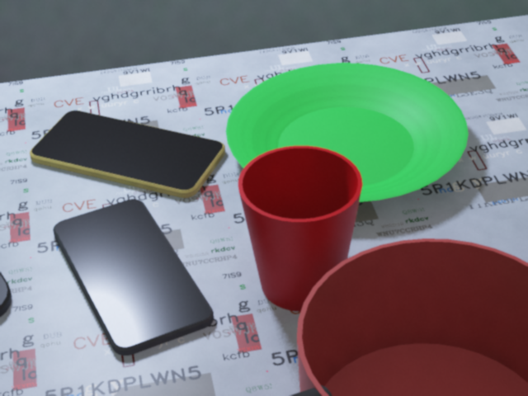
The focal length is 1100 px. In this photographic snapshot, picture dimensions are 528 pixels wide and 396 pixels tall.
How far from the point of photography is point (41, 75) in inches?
51.09

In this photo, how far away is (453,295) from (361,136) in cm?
25.6

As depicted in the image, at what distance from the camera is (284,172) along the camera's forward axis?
2.613 ft

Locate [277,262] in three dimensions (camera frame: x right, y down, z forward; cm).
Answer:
(0.9, 4.5, 76.0)

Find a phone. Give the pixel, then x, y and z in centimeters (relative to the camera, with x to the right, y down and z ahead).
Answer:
[132,277], at (-9.7, 5.9, 81.5)

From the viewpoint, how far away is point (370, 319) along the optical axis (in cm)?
73.5

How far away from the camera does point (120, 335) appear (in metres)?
0.769

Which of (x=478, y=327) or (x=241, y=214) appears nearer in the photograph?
(x=478, y=327)

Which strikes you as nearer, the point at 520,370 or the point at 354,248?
the point at 520,370

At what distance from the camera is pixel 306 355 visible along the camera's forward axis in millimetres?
676

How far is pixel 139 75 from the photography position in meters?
1.049

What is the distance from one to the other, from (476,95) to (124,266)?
1.236 feet

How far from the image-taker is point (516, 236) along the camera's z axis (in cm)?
85.0

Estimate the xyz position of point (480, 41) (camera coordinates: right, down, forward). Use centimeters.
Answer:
(21.2, -15.3, 107.7)

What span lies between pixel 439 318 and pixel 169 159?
294 millimetres

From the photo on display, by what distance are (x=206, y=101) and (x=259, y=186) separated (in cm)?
24.1

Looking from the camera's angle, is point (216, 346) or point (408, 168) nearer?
point (216, 346)

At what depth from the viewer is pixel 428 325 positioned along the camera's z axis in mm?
748
